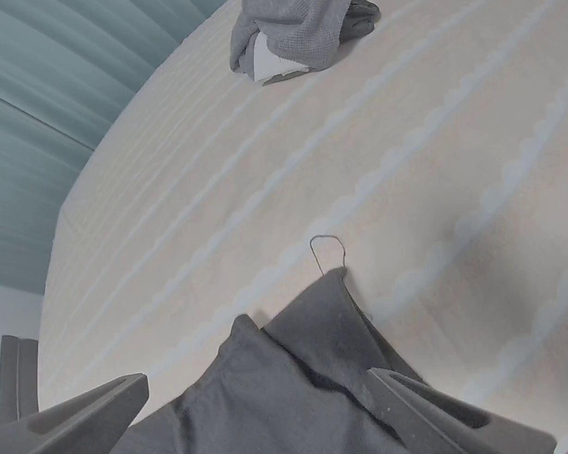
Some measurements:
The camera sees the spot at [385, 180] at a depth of 186 millimeters.
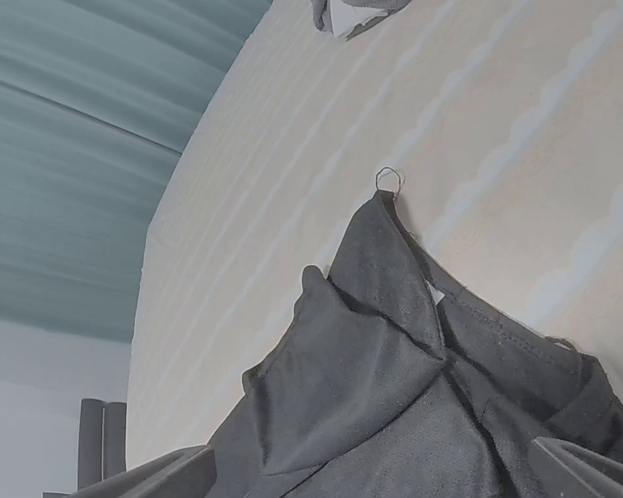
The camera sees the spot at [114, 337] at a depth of 2386 millimeters.
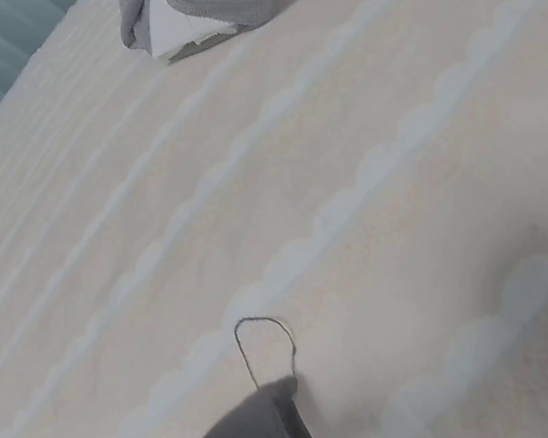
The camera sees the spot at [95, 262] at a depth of 234 millimeters.
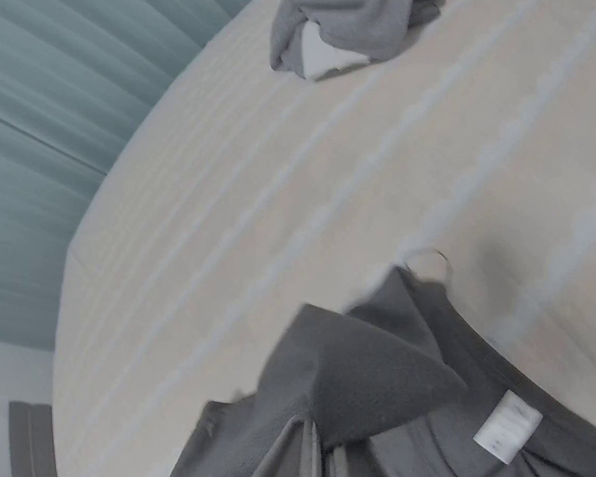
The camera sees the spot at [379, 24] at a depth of 227 millimeters.
